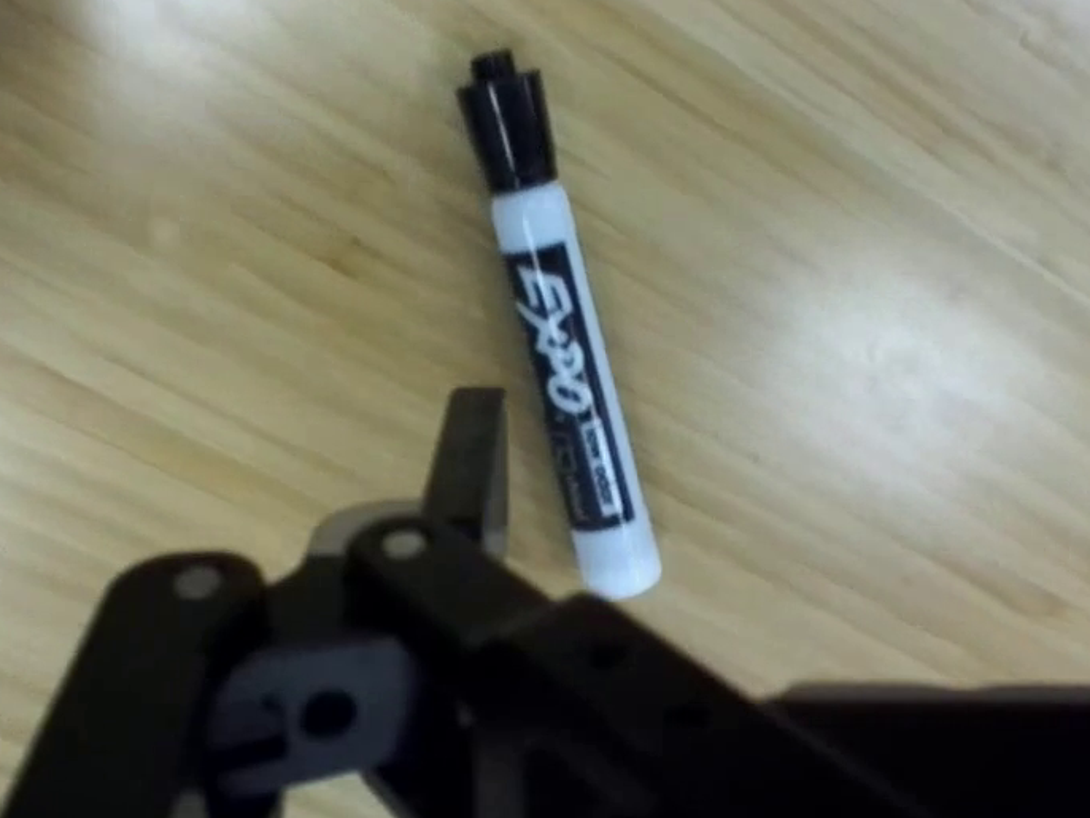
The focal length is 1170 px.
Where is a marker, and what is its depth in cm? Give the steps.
Position in the image: (569, 364)
Endpoints: (491, 52), (629, 597)
Span in pixels = sqrt((629 - 491)**2 + (597 - 52)**2) = 562 px
Real span ~ 12.0 cm
Distance from the camera = focal length * real span / span in pixels = 1170 * 12.0 / 562 = 25.0 cm
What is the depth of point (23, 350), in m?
0.239
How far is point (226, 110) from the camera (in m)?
0.238
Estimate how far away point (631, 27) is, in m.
0.253
